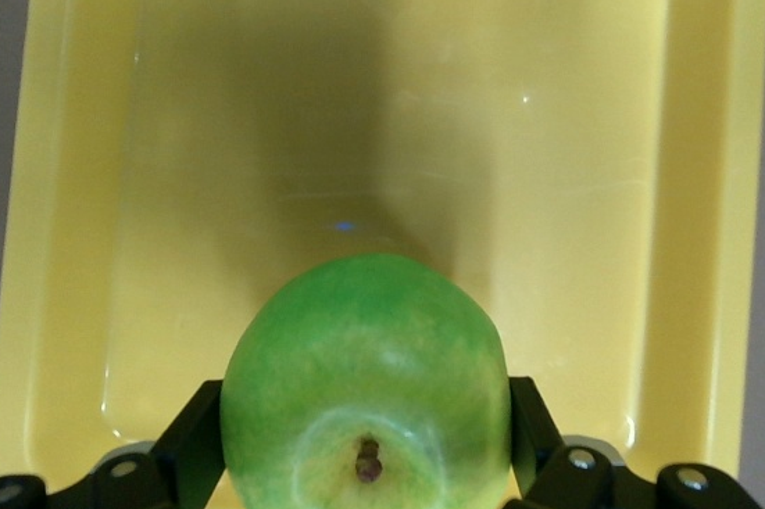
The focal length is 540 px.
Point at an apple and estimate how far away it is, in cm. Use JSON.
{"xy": [365, 398], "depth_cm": 12.4}
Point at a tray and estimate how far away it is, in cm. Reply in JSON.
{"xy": [82, 210], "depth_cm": 18.9}
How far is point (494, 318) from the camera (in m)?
0.22
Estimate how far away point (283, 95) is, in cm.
21.1
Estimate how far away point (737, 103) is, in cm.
19.8
